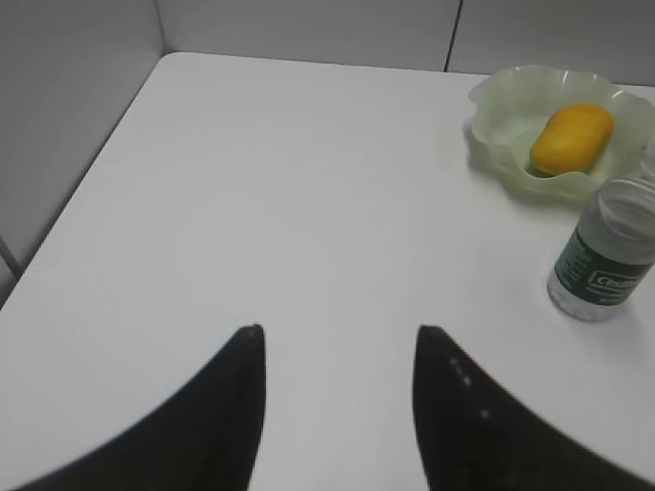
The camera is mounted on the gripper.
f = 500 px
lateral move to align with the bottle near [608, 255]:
right: 20.0 centimeters
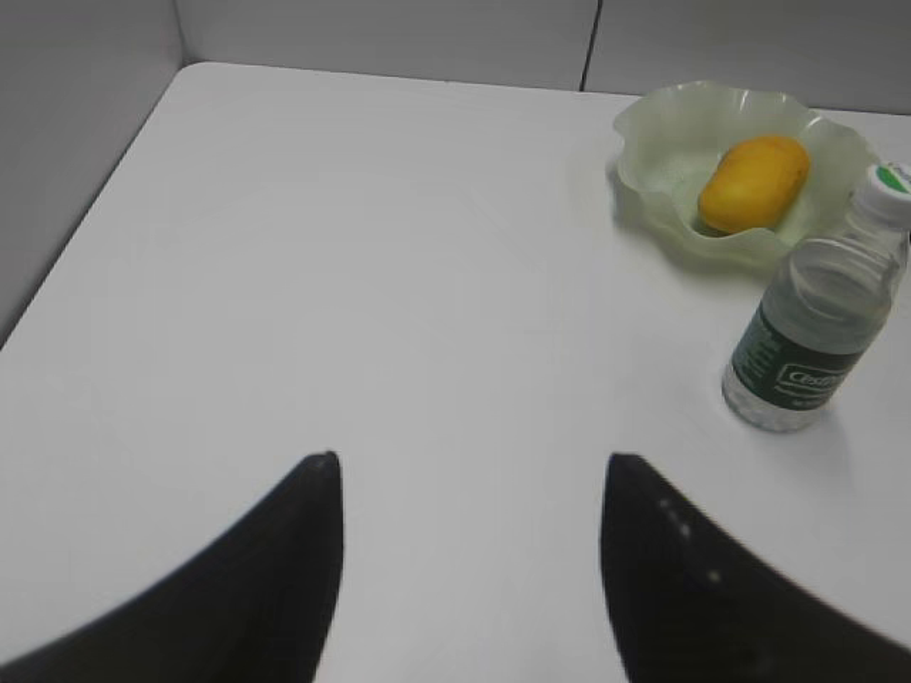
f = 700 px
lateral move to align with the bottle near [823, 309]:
right: 18.5 centimeters
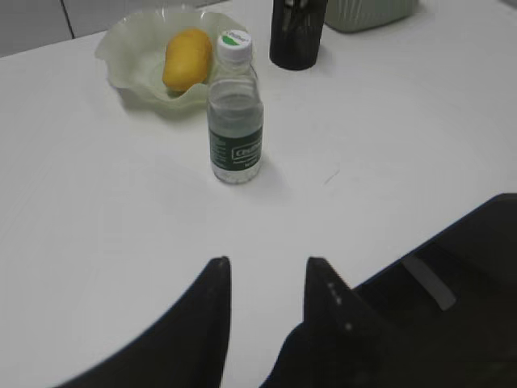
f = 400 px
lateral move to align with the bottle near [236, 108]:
left: 2.6 centimeters
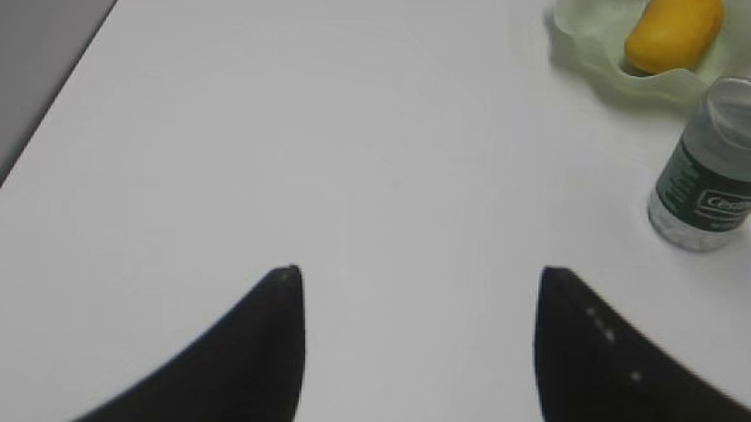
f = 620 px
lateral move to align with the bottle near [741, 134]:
right: 18.8 centimeters
